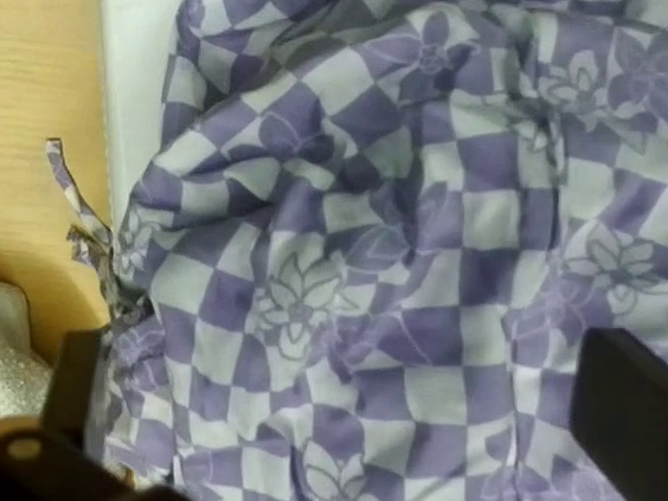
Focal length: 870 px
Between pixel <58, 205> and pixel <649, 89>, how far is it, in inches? Just about 12.9 in.
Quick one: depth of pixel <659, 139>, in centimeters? Estimated at 25.0 cm.
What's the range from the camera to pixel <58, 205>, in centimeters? That's 47.6 cm.
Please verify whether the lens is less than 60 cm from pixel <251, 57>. Yes
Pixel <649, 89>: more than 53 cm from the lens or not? No
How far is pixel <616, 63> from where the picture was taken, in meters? The camera is 0.246 m from pixel <616, 63>.
